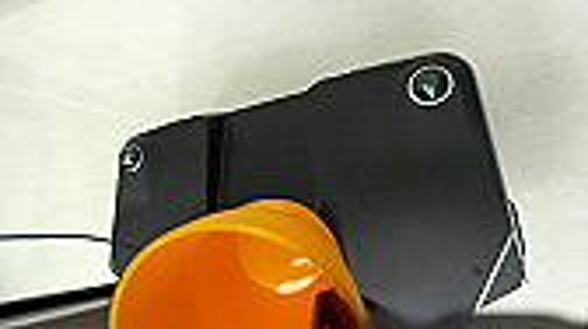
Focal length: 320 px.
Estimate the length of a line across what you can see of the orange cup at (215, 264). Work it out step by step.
Physical size ~ 8.0 cm
Opposite edges: (131, 264), (341, 264)
Size in the image = 341 - 131 = 210 px
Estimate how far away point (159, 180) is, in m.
0.59
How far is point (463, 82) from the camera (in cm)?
39.9
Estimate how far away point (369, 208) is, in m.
0.42
